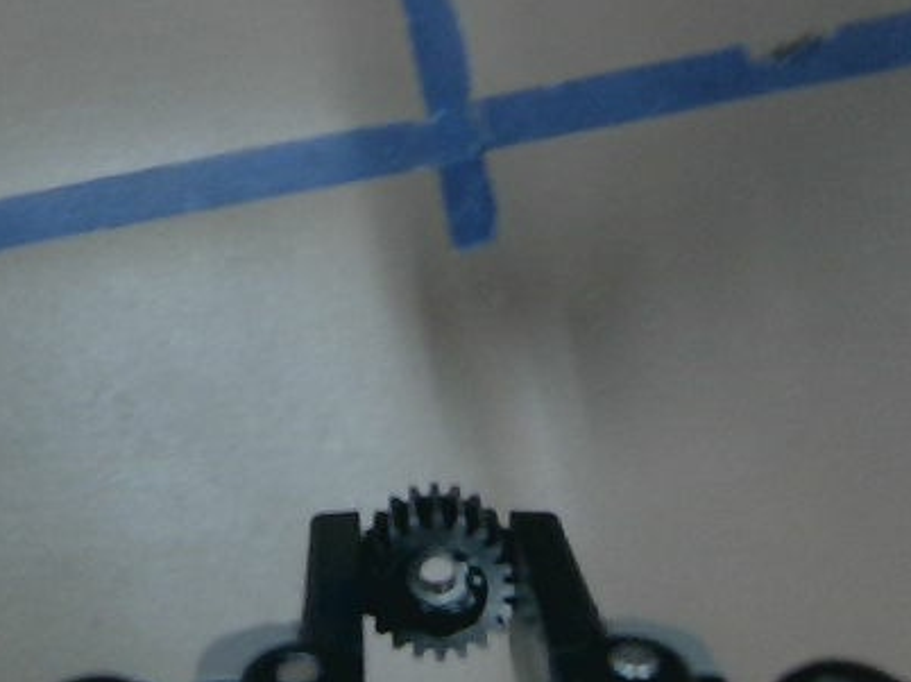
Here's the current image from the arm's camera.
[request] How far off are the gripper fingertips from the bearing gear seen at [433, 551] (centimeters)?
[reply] approx 2.0 cm
